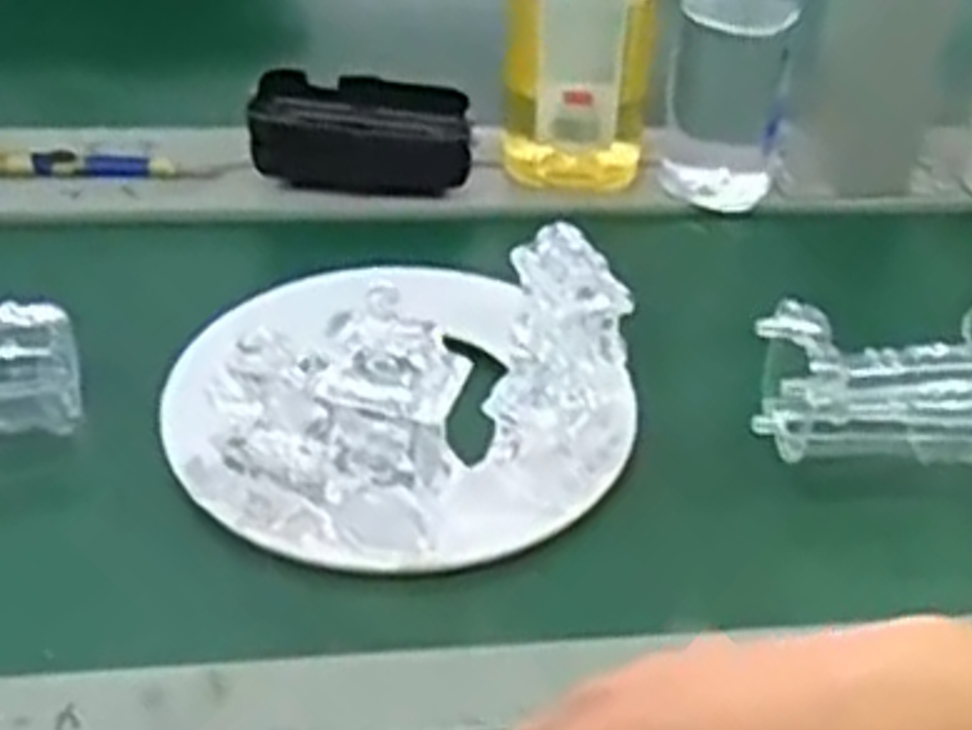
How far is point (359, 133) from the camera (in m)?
0.739
